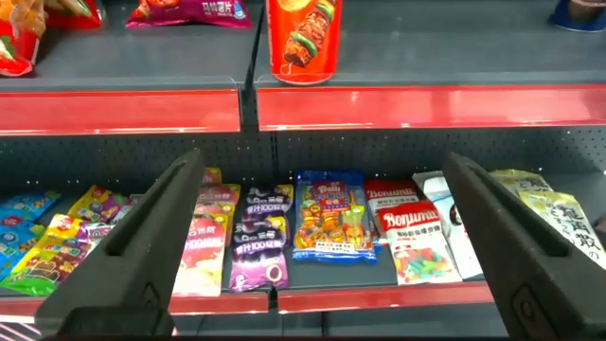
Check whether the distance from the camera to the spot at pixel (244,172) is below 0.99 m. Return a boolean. true
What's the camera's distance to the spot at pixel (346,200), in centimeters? 68.0 cm
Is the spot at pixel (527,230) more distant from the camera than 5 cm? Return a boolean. true
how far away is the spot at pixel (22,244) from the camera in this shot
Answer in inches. 24.7 in
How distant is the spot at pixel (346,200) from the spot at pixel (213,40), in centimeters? 42.7 cm
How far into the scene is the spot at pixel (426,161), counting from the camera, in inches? 30.1 in
